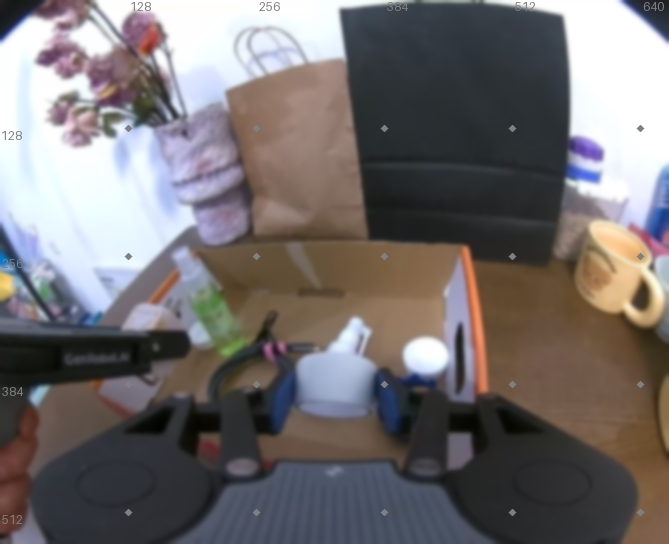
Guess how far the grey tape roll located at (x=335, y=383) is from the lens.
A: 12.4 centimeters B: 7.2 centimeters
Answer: A
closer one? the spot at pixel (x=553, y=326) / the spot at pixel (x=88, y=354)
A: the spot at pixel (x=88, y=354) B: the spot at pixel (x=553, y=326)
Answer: A
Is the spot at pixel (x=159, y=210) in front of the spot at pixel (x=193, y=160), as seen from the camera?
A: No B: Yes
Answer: A
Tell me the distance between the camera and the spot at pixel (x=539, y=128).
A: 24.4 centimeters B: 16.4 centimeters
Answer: A
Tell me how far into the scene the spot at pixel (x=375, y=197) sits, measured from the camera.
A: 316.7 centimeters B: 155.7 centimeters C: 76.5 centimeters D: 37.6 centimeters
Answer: D
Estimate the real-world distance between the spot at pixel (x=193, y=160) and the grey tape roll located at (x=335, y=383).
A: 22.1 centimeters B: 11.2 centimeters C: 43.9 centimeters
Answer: C
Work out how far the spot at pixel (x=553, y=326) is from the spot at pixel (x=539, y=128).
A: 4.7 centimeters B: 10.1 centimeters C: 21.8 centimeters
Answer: C
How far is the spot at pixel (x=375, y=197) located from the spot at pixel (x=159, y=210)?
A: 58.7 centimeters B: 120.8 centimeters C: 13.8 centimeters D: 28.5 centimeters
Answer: A
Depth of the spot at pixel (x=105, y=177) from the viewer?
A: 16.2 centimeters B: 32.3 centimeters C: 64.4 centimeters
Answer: C
